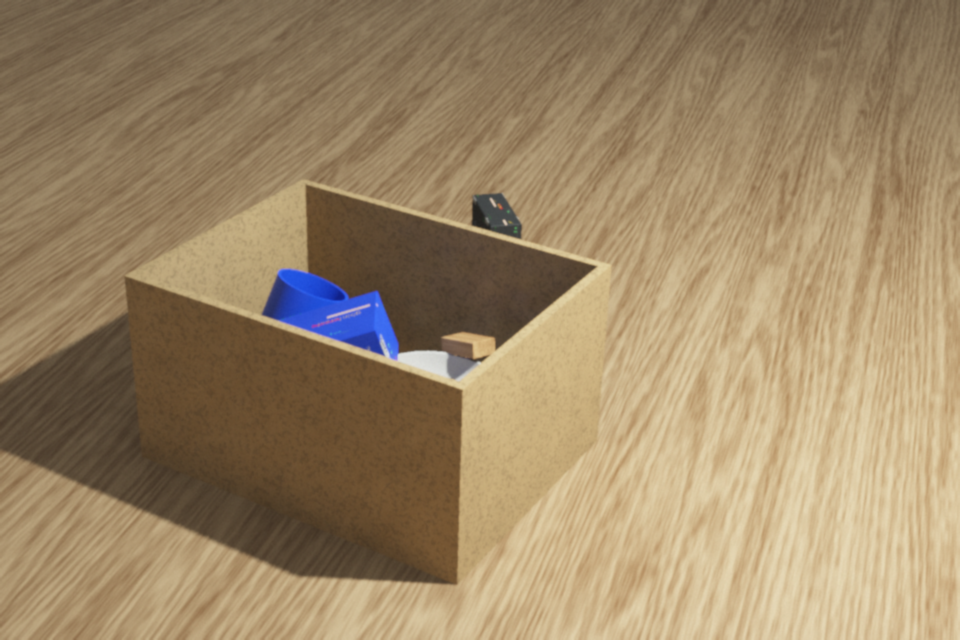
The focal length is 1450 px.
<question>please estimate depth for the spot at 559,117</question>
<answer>Roughly 2.51 m.</answer>
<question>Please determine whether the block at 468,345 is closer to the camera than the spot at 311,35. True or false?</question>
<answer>True.</answer>
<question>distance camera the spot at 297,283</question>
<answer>Roughly 1.59 m.</answer>
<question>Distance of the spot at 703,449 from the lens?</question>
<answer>Roughly 1.61 m.</answer>
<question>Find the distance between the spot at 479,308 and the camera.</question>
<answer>Roughly 1.62 m.</answer>
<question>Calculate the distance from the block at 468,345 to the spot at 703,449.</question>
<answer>Roughly 0.30 m.</answer>
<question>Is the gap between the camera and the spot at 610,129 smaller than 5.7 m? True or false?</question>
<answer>True.</answer>
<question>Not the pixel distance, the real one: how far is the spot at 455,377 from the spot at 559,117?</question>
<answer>Roughly 1.06 m.</answer>
